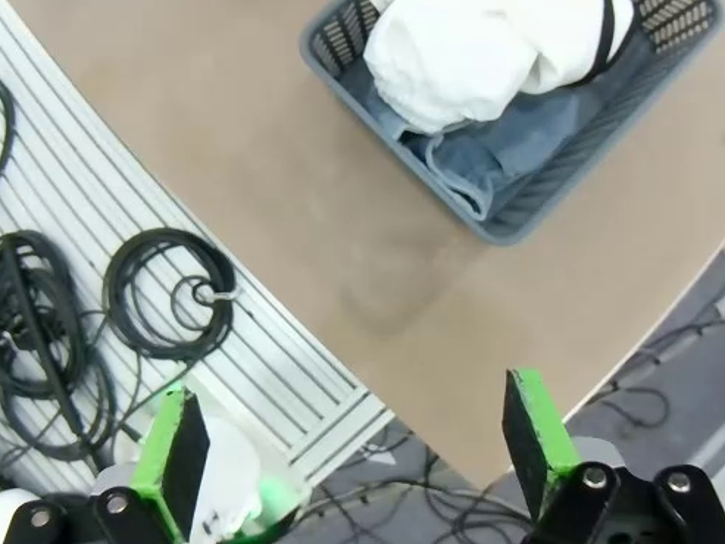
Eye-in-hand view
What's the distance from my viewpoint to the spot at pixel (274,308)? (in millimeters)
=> 654 mm
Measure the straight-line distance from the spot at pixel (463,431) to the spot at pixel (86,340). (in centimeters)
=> 50.5 cm
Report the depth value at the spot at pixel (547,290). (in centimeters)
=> 49.5 cm
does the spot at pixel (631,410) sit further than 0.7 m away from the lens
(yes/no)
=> yes
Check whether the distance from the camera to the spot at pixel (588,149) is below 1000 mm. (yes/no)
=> yes
